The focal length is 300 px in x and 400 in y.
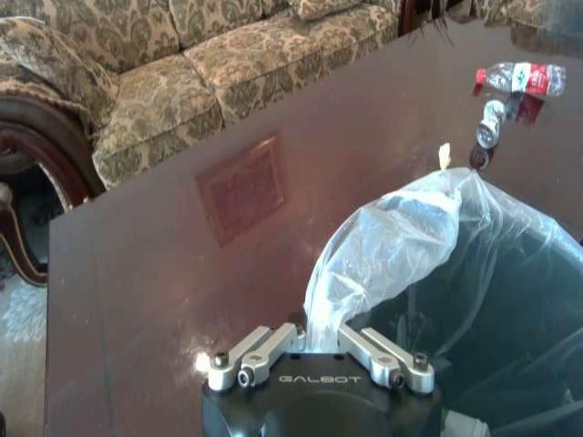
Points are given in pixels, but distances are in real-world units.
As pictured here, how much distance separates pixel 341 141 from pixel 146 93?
948 mm

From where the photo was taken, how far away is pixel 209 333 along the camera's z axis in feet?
1.743

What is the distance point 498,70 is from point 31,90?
1547mm

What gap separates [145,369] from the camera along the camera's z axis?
0.505 metres

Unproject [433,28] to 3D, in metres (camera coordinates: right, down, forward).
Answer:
(0.602, -0.623, 1.275)

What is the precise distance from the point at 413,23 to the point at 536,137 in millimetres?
1233

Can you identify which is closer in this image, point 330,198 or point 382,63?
point 330,198

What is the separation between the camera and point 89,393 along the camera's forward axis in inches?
19.33

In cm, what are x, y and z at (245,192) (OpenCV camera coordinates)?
(-12.6, -5.5, 77.3)

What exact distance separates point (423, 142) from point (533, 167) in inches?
9.67

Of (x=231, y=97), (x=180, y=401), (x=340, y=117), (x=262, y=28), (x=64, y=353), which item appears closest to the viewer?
(x=180, y=401)

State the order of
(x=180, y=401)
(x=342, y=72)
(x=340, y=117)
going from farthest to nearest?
(x=342, y=72)
(x=340, y=117)
(x=180, y=401)

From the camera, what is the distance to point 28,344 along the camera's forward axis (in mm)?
1206

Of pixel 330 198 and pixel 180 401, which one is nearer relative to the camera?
pixel 180 401

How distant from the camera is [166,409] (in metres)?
0.459

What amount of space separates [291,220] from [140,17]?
1377mm

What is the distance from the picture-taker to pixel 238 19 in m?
1.720

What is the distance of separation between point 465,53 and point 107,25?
1.611 metres

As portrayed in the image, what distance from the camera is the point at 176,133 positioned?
1238mm

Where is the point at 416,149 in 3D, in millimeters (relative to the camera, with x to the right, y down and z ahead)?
(323, -140, 780)

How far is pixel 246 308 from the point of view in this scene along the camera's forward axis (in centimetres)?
55.3

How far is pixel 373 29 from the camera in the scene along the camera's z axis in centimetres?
156.5

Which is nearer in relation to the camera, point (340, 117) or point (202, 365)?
point (202, 365)
